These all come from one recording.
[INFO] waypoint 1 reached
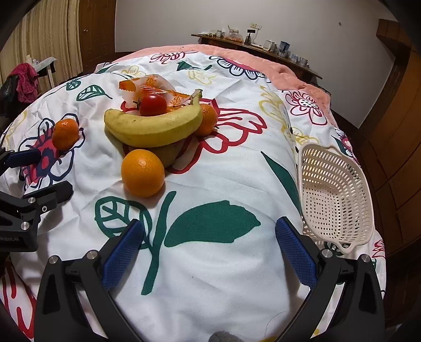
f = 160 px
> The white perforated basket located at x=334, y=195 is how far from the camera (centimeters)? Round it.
Somewhere near 25 cm.
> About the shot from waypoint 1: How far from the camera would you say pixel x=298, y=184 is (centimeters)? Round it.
Around 18 cm.
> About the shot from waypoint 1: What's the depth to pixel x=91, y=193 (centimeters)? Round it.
Roughly 11 cm.
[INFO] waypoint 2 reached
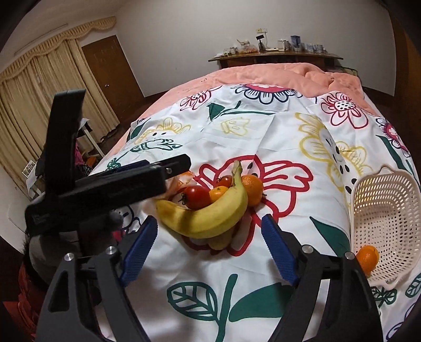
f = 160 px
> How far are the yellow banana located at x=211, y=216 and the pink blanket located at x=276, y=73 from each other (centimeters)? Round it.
About 82 cm, straight-line.
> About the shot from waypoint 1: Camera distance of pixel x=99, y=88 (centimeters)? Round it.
The depth is 18 cm.
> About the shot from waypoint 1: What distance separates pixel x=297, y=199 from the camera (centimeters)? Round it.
The depth is 15 cm.
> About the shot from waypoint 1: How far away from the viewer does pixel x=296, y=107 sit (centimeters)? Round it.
Estimated at 44 cm.
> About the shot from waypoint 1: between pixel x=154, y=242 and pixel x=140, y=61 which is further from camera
It's pixel x=140, y=61.
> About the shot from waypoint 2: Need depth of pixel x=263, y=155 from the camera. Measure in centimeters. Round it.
24 cm.
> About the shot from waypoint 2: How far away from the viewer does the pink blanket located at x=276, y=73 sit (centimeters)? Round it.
Roughly 66 cm from the viewpoint.
